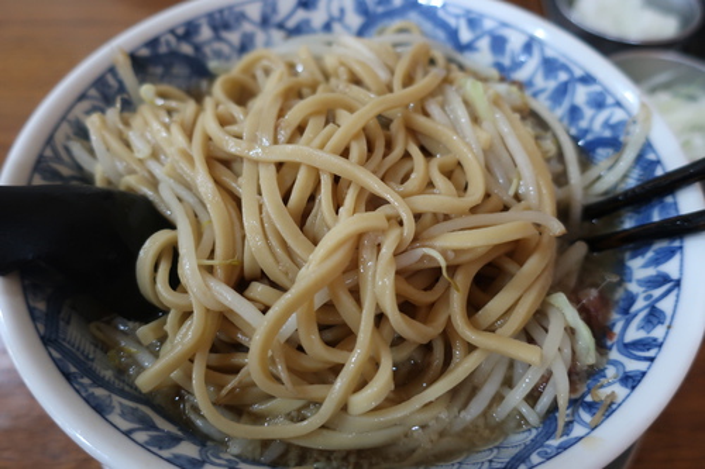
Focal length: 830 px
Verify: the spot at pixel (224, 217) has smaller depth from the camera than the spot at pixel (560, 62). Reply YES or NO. YES
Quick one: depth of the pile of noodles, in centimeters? 22.3 cm
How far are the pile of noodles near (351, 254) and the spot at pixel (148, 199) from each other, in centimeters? 7.1 cm
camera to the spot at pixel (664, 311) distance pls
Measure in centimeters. 23.5 cm
